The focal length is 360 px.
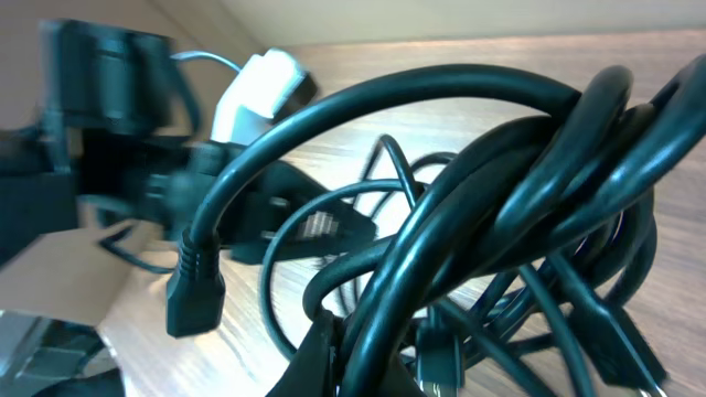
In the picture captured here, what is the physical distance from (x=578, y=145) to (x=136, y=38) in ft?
0.79

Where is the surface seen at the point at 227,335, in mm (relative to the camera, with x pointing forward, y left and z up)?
(586, 200, -228)

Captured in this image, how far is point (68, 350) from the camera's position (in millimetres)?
1830

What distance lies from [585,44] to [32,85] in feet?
2.90

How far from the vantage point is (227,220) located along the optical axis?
0.21m

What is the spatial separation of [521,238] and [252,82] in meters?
0.19

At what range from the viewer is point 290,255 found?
0.707 ft

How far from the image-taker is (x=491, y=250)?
7.5 cm

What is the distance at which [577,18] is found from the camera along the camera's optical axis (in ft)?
1.53

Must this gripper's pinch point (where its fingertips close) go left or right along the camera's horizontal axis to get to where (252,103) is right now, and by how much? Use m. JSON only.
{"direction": "left", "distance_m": 0.059}

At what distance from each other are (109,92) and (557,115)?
0.24 meters

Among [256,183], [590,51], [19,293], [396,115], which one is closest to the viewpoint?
[256,183]

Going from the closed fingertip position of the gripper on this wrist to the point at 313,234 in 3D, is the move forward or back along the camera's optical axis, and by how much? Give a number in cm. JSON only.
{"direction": "forward", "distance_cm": 12.3}

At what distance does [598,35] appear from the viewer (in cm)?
46.3

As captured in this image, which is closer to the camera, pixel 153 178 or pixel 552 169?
pixel 552 169

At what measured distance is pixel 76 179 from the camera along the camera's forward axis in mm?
214

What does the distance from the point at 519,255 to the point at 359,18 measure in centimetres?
68.2

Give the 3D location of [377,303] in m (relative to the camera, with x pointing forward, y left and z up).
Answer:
(0.072, -0.006, -0.021)

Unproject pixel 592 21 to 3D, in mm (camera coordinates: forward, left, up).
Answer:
(459, -316, 228)

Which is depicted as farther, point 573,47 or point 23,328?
point 23,328

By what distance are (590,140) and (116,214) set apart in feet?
0.88

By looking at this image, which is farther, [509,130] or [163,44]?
[163,44]

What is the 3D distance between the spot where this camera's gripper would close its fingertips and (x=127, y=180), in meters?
0.20

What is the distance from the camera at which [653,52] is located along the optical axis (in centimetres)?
41.8

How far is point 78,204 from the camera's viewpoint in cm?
21.2

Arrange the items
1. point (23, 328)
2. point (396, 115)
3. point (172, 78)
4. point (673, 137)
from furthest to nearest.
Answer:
point (23, 328), point (396, 115), point (172, 78), point (673, 137)

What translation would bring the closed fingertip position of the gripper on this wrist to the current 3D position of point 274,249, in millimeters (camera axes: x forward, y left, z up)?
(116, 44, 4)
